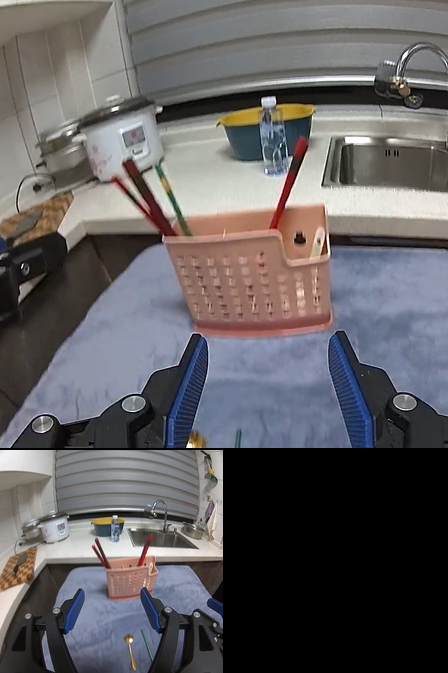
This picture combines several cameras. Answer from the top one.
How far does the pink utensil caddy @ <256, 283> lie from the point of view of this shot?
A: 21.5 cm
B: 7.7 cm
C: 35.8 cm
D: 12.9 cm
C
Is the width of the pink utensil caddy @ <256, 283> above 10 cm?
A: Yes
B: No
A
